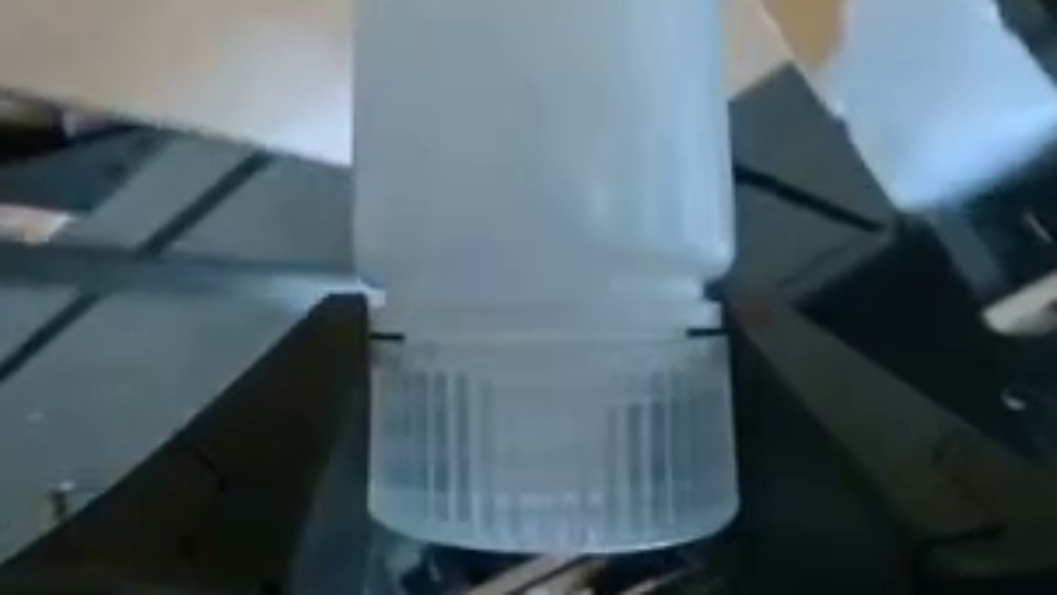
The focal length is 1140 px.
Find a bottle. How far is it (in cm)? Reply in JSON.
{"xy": [544, 197], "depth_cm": 9.2}
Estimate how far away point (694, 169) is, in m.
0.096
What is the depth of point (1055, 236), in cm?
320.4
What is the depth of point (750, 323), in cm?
9.3
